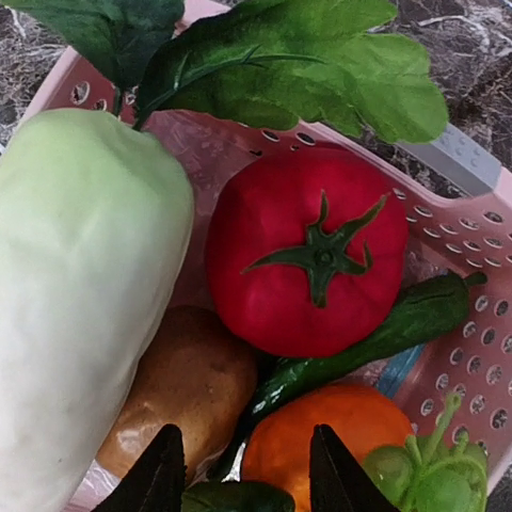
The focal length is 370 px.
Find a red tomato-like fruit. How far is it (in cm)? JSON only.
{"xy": [306, 240], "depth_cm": 11.5}
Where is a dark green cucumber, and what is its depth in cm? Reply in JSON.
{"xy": [432, 306], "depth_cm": 14.4}
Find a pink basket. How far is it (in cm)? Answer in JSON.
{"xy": [506, 357], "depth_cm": 12.5}
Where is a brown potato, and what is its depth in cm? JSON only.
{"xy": [195, 379], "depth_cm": 12.8}
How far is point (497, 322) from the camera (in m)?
0.14
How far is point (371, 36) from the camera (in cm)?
7.9
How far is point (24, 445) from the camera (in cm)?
7.7
